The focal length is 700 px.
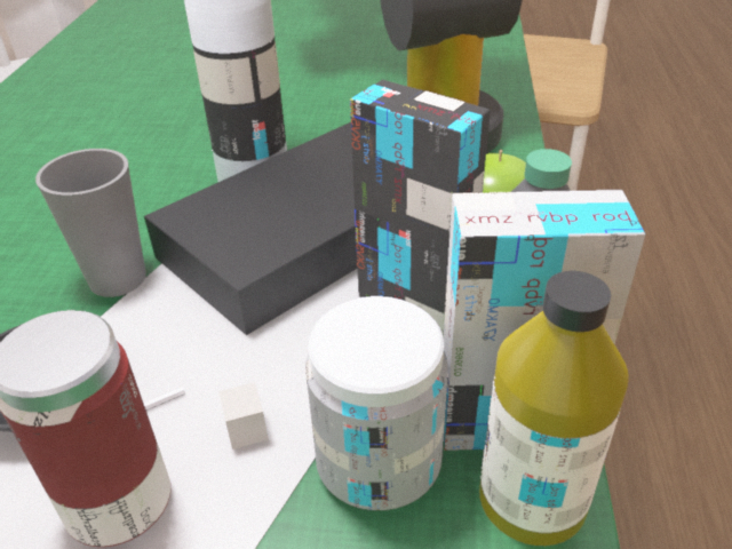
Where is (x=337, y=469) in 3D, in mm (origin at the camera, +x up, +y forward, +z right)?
(-116, 416, -17)

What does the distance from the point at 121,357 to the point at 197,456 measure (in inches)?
4.93

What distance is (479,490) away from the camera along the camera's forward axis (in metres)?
0.445

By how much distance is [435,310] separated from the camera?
54.1 cm

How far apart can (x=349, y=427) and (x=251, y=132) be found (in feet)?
1.238

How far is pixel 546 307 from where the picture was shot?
337 mm

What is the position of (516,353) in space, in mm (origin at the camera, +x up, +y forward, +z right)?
(-40, 357, 77)

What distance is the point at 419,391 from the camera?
0.376m

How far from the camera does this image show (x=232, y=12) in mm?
600

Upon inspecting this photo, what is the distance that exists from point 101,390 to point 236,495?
0.134 metres

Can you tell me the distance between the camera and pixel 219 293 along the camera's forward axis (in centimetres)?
55.9

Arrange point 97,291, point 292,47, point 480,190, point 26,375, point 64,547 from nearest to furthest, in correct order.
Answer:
point 26,375 → point 64,547 → point 480,190 → point 97,291 → point 292,47

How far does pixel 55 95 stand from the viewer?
0.918 m

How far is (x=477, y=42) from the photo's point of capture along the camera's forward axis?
71.2cm

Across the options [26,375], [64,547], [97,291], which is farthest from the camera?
[97,291]

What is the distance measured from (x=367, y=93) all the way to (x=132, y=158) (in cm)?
40.1

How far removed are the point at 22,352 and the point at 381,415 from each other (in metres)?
0.187

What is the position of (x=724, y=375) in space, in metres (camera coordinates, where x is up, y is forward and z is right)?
(-0.215, 1.491, 0.762)

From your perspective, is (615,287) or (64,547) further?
(64,547)

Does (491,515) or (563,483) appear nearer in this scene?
(563,483)

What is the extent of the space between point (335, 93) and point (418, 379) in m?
0.608

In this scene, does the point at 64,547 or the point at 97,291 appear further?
the point at 97,291

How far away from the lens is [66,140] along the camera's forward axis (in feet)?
2.699
